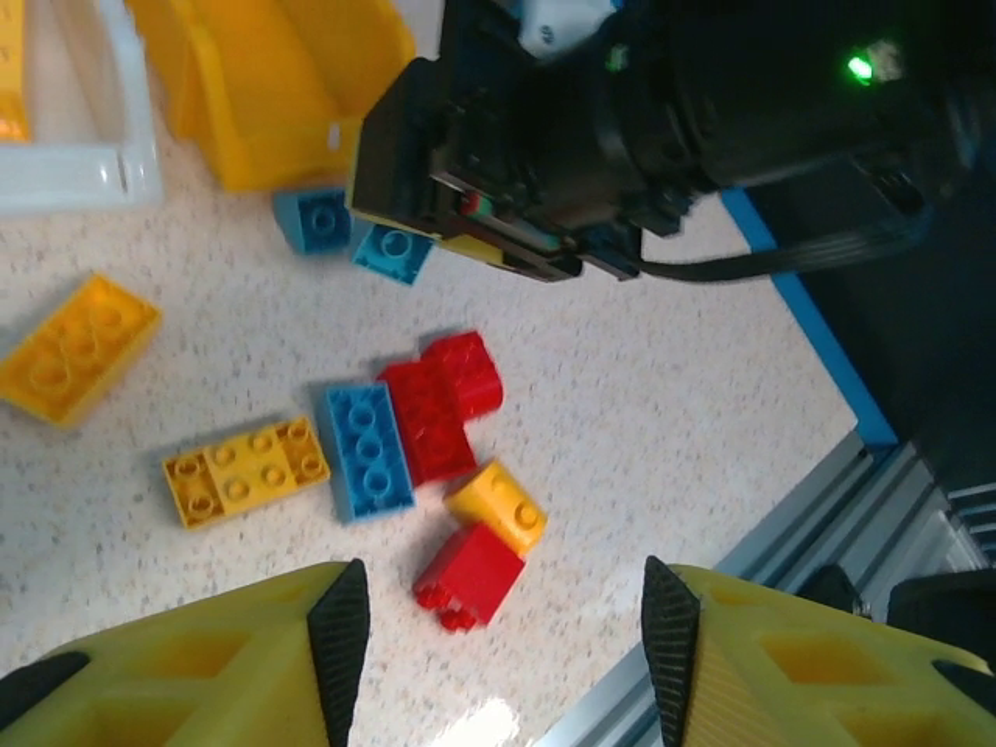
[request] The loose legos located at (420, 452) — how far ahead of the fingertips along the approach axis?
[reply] 7 inches
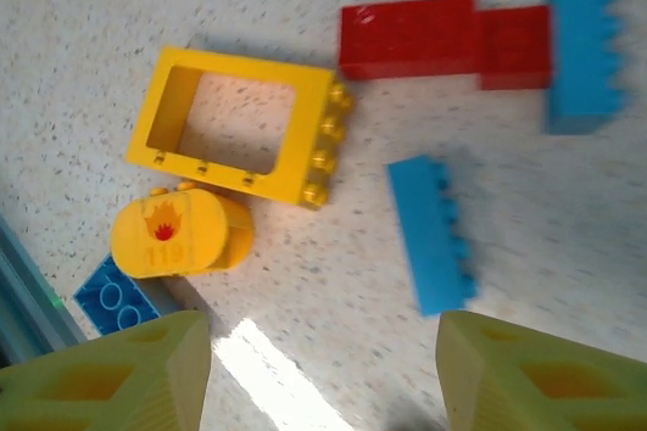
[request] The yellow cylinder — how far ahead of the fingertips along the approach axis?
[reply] 5 inches
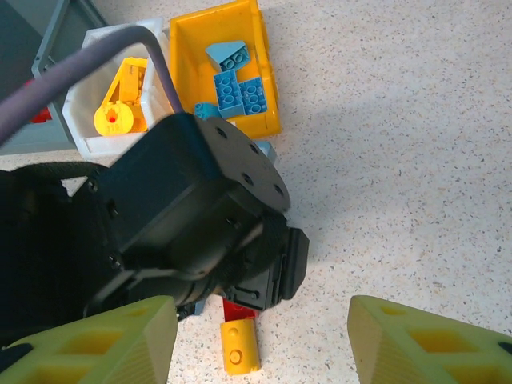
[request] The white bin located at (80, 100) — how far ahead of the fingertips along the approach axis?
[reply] 14 inches
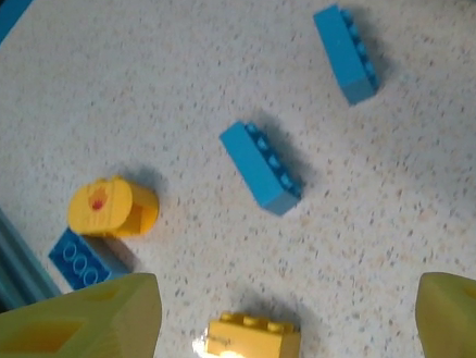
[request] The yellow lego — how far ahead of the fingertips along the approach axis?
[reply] 4 inches
